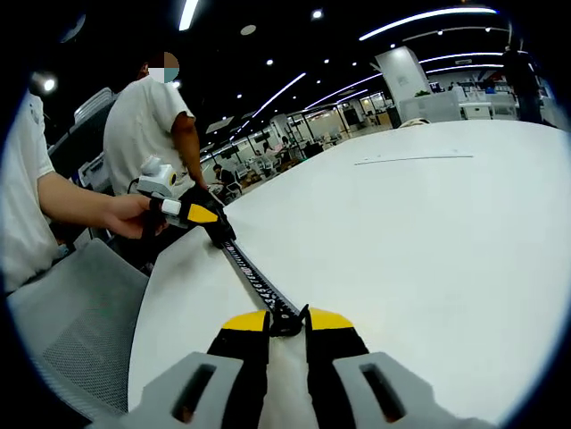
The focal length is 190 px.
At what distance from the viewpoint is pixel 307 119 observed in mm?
5026

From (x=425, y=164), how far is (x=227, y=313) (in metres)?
0.375

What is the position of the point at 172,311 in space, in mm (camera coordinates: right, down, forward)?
(-157, 122, 201)

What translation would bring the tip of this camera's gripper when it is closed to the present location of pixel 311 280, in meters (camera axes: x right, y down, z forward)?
(0.017, -0.010, 0.036)

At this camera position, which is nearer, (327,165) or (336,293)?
(336,293)

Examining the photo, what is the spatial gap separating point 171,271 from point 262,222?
0.228 meters

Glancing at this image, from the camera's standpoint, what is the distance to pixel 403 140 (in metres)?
0.483

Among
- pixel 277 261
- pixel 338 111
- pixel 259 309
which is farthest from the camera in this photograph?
pixel 338 111

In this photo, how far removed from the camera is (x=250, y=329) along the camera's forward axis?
8.0 centimetres

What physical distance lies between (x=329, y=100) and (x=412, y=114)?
5070mm

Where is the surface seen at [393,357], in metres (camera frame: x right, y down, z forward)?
(0.057, 0.073, 0.071)

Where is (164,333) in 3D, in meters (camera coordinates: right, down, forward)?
(-0.149, 0.135, 0.162)

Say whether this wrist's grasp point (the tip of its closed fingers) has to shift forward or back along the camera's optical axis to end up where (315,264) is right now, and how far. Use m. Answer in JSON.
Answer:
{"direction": "forward", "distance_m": 0.054}

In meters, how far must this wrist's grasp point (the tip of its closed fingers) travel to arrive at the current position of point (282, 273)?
0.065

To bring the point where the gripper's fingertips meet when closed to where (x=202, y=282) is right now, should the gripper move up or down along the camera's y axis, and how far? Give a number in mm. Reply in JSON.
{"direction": "down", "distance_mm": 26}

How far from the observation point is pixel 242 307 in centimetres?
16.5

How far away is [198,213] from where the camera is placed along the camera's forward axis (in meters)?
0.292

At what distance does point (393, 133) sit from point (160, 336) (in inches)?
37.70

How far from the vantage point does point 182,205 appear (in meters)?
0.283

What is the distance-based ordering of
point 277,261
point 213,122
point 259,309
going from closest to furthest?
point 259,309 → point 277,261 → point 213,122

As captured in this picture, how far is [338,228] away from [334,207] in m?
0.063

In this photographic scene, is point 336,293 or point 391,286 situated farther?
point 336,293

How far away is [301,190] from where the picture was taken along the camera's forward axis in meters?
0.439

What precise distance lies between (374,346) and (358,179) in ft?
1.036

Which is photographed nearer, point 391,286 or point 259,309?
point 391,286

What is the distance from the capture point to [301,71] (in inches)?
142.29

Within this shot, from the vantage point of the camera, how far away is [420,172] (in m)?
0.250
